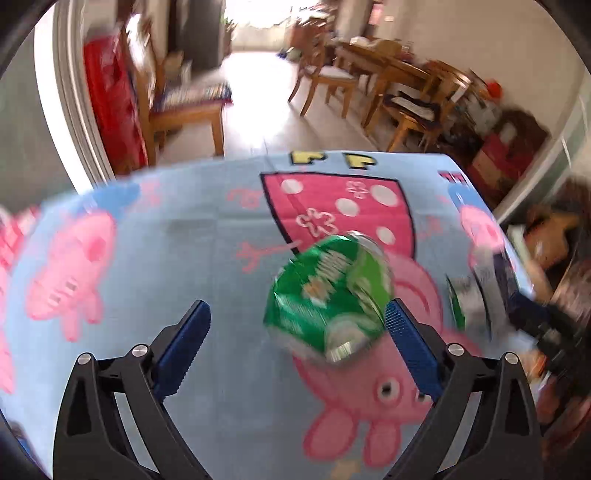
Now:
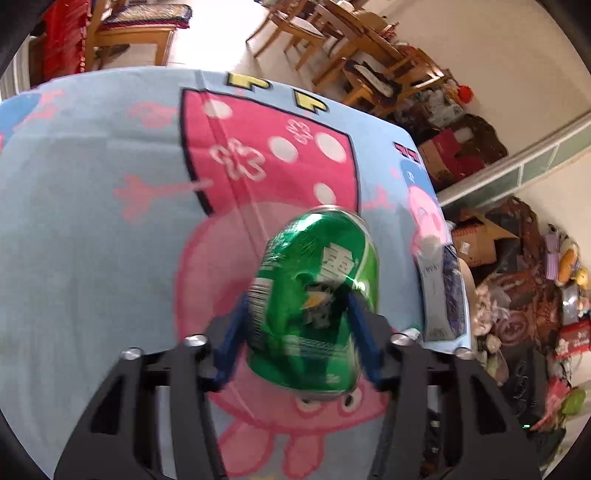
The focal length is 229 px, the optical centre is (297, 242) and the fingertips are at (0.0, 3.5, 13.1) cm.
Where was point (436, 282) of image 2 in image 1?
[492, 288]
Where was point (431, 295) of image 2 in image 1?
[491, 299]
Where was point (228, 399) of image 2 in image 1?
[323, 391]
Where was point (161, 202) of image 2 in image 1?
[269, 259]
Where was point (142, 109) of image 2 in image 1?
[236, 194]
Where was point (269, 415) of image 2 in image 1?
[354, 404]
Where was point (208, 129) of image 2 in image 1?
[289, 203]
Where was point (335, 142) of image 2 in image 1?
[387, 190]
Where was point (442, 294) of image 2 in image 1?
[499, 297]
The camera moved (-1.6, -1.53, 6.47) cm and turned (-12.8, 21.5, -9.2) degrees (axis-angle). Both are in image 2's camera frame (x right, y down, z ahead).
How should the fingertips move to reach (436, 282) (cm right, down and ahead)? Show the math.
Match in image 1: (492, 288)
Lens distortion: too large to triangulate
Depth by eye ~ 23.4 cm
Right of the camera ~ 16.6 cm
Down from the camera ~ 4.8 cm
Offset = (right, down, depth) - fingertips = (16.6, 4.8, 23.4) - (0.0, 3.5, 13.1) = (16.6, 1.3, 10.3) cm
If I closed now, would that point be between the fingertips? no
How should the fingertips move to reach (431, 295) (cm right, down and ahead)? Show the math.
Match in image 1: (491, 299)
Lens distortion: too large to triangulate
Depth by eye ~ 23.6 cm
Right of the camera ~ 16.3 cm
Down from the camera ~ 6.3 cm
Offset = (right, down, depth) - fingertips = (16.3, 6.3, 23.6) - (0.0, 3.5, 13.1) = (16.3, 2.8, 10.5) cm
If I closed now, would that point be between the fingertips? no
